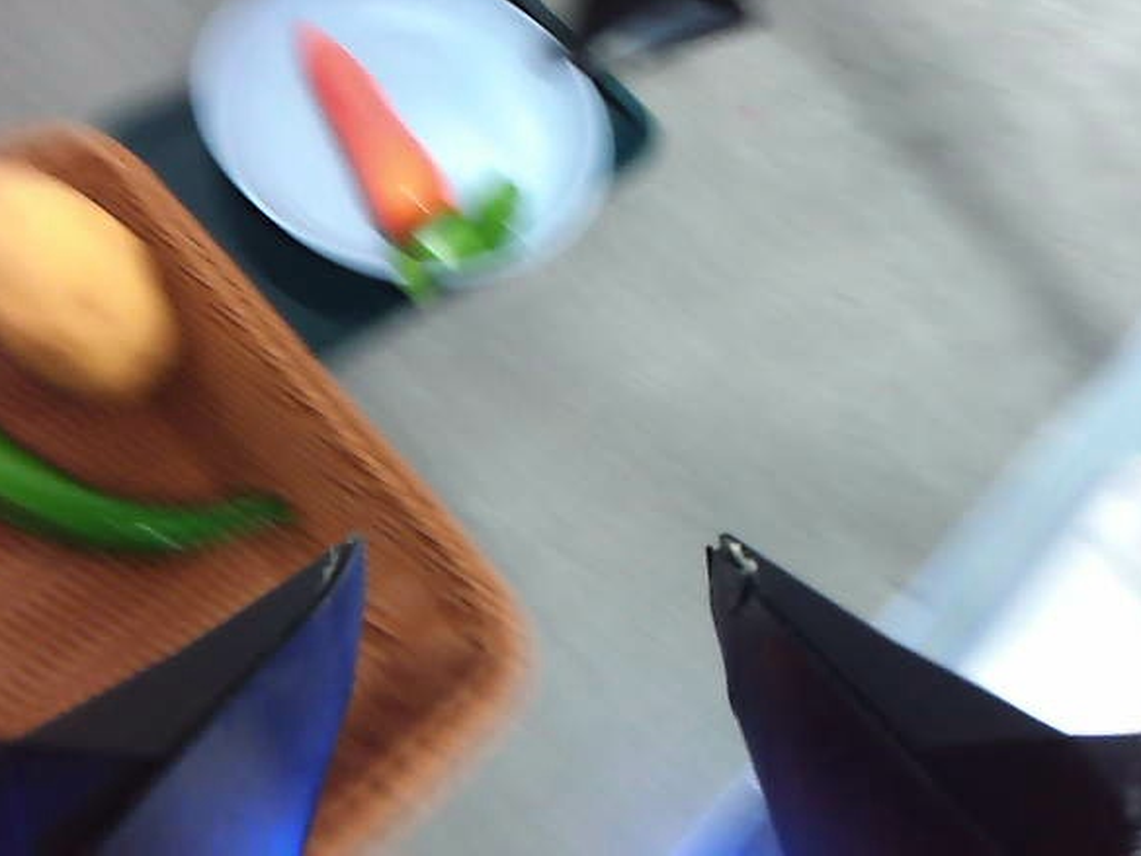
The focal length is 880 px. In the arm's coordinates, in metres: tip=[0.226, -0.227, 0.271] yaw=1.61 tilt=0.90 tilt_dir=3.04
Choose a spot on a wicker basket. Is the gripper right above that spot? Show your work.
Wicker basket: pixel (24, 622)
Spot straight below the gripper: (428, 802)
Offset right in the picture: about -0.157 m
Offset up in the picture: about 0.059 m
Picture right, in the arm's axes = (cos(yaw), sin(yaw)) = (cos(1.61), sin(1.61)) = (-0.039, 0.999)
Picture up, in the arm's axes = (-sin(yaw), cos(yaw)) = (-0.999, -0.039)
Move = offset right * picture right + offset up * picture up = -0.157 * (-0.039, 0.999) + 0.059 * (-0.999, -0.039) = (-0.053, -0.159) m
Target = tip + move = (0.226, -0.227) + (-0.053, -0.159) = (0.173, -0.386) m
Length of the move = sqrt((-0.053)^2 + (-0.159)^2) = 0.168 m
Lined up (within 0.02 m)? 0.168 >= 0.02, so no
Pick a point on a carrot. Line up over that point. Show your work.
Carrot: pixel (405, 190)
Spot straight below the gripper: (428, 802)
Offset right in the picture: about -0.030 m
Offset up in the picture: about 0.273 m
Picture right, in the arm's axes = (cos(yaw), sin(yaw)) = (cos(1.61), sin(1.61)) = (-0.039, 0.999)
Picture up, in the arm's axes = (-sin(yaw), cos(yaw)) = (-0.999, -0.039)
Move = offset right * picture right + offset up * picture up = -0.030 * (-0.039, 0.999) + 0.273 * (-0.999, -0.039) = (-0.272, -0.041) m
Target = tip + move = (0.226, -0.227) + (-0.272, -0.041) = (-0.046, -0.268) m
Length of the move = sqrt((-0.272)^2 + (-0.041)^2) = 0.275 m
Lined up before the move (within 0.02 m)? 0.275 >= 0.02, so no
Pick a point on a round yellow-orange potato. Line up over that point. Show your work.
Round yellow-orange potato: pixel (45, 268)
Spot straight below the gripper: (428, 802)
Offset right in the picture: about -0.158 m
Offset up in the picture: about 0.171 m
Picture right, in the arm's axes = (cos(yaw), sin(yaw)) = (cos(1.61), sin(1.61)) = (-0.039, 0.999)
Picture up, in the arm's axes = (-sin(yaw), cos(yaw)) = (-0.999, -0.039)
Move = offset right * picture right + offset up * picture up = -0.158 * (-0.039, 0.999) + 0.171 * (-0.999, -0.039) = (-0.165, -0.165) m
Target = tip + move = (0.226, -0.227) + (-0.165, -0.165) = (0.061, -0.392) m
Length of the move = sqrt((-0.165)^2 + (-0.165)^2) = 0.233 m
Lined up before the move (within 0.02 m)? 0.233 >= 0.02, so no
